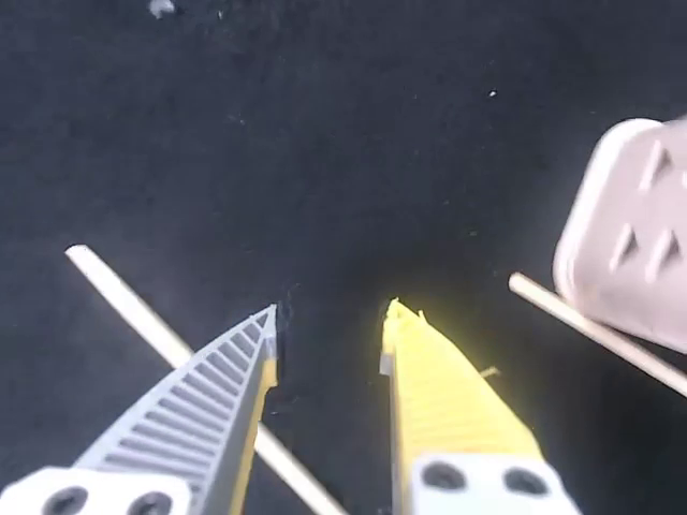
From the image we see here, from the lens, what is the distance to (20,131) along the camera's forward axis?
0.15m

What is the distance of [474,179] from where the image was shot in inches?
6.44

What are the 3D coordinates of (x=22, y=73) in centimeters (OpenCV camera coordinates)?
(-9.1, -5.2, 14.4)

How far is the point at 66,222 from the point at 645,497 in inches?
9.07

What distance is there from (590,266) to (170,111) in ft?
0.47

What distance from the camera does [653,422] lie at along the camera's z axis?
18.2cm

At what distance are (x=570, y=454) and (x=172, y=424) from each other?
0.16 meters

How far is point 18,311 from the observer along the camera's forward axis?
5.99 inches

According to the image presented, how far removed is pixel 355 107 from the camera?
157 mm

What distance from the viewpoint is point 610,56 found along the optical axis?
16.3 cm

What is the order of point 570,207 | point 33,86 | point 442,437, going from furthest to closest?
point 570,207 → point 33,86 → point 442,437

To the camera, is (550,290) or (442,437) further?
(550,290)

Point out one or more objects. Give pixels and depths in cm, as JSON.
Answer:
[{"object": "chopstick", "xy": [118, 302], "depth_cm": 15.5}]

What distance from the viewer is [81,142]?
14.8cm

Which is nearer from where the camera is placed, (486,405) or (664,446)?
(486,405)

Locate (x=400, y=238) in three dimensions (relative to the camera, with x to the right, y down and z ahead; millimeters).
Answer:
(23, -4, 163)

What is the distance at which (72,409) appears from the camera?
0.16m

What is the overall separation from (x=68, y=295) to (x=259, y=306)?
0.194ft
